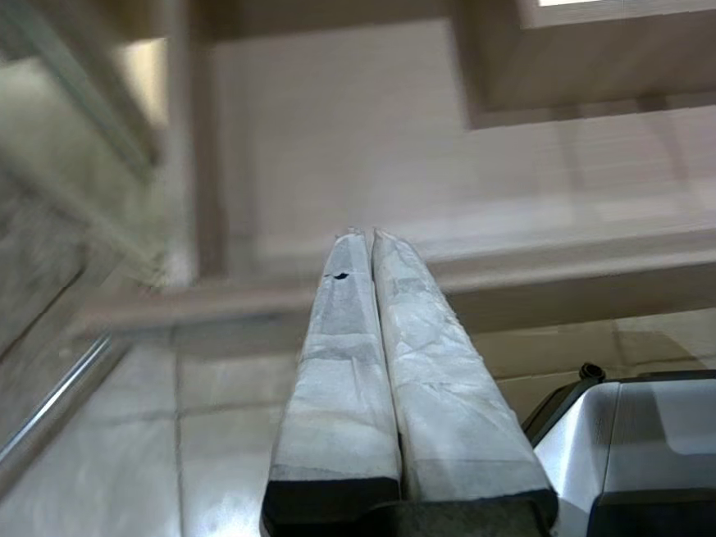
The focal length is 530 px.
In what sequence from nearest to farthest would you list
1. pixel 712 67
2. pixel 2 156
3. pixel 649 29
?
pixel 649 29, pixel 712 67, pixel 2 156

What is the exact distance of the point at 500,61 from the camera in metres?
0.47

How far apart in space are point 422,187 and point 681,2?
23.1cm

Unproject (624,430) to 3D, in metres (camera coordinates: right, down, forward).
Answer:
(0.226, 0.139, 0.465)

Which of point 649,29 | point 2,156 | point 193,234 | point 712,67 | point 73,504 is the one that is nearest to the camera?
point 193,234

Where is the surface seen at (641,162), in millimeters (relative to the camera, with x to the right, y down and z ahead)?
(264, -98, 515)

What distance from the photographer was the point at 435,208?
490 millimetres

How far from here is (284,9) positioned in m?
0.53

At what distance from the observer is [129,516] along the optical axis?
64.0 centimetres

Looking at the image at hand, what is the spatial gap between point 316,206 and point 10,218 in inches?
19.79

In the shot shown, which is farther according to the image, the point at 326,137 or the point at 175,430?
the point at 175,430

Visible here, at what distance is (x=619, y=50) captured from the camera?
443mm

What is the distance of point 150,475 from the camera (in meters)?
0.65

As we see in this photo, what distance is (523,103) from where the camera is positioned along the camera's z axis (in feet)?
1.67

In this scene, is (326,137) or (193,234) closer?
(193,234)

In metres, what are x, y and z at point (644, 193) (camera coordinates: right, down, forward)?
(0.263, -0.069, 0.509)

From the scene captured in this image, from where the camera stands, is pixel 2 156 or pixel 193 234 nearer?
pixel 193 234

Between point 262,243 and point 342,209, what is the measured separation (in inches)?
3.09

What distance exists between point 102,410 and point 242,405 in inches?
7.23

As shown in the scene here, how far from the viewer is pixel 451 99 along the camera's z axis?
0.52m

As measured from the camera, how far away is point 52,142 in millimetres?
749

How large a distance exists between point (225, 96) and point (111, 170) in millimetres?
330

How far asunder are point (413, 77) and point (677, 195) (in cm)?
26.8
